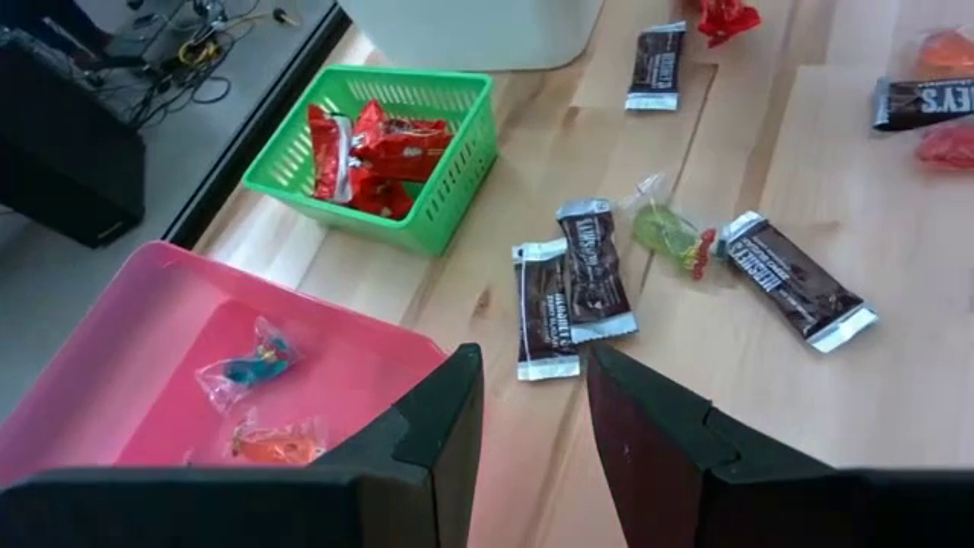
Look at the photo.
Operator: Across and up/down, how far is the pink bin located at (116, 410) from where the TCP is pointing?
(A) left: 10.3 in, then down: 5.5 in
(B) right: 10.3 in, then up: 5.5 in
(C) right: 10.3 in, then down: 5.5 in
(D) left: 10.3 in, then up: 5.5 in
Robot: (A) left: 10.3 in, then down: 5.5 in
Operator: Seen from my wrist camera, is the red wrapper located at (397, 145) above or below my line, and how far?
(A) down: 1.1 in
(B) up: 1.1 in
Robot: (B) up: 1.1 in
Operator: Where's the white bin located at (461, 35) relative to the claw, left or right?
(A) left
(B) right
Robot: (A) left
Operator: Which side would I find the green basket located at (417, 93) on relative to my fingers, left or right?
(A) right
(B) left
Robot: (B) left
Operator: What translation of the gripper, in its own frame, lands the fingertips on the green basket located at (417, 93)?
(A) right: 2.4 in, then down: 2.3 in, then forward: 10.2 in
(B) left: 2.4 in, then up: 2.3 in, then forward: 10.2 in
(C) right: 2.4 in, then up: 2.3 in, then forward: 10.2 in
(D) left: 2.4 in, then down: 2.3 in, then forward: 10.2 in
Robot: (B) left: 2.4 in, then up: 2.3 in, then forward: 10.2 in
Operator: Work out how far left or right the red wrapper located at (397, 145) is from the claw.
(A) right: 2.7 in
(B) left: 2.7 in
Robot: (B) left: 2.7 in
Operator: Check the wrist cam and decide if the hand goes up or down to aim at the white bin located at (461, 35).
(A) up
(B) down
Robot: (A) up
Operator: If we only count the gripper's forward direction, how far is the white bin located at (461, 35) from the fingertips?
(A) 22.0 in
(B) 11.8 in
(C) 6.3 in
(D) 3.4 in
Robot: (B) 11.8 in
